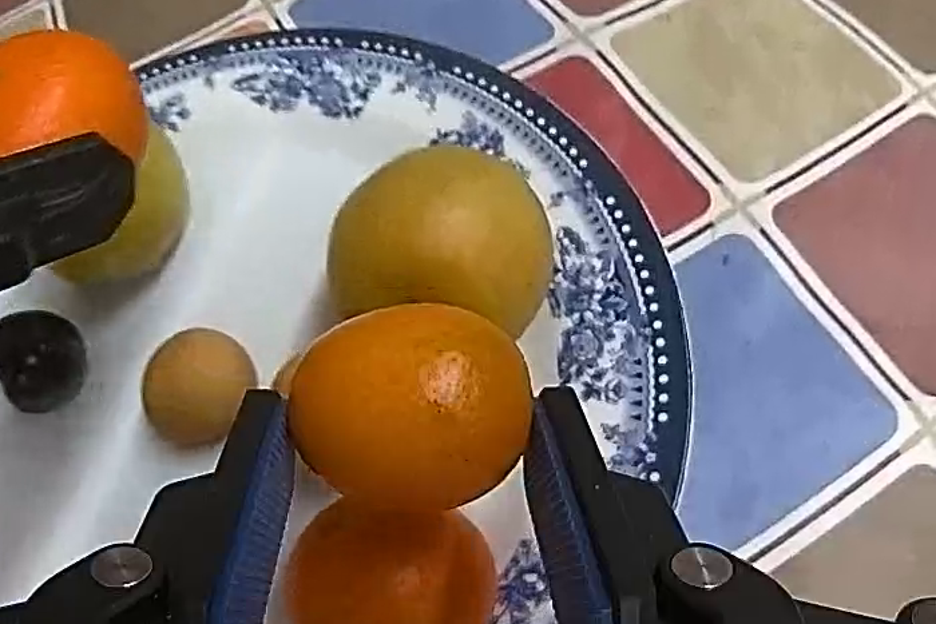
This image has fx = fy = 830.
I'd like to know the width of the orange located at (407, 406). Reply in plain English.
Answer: 1.4 inches
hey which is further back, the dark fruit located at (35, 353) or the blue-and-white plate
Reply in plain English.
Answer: The blue-and-white plate is further.
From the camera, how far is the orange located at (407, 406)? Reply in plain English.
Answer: Approximately 4.4 inches.
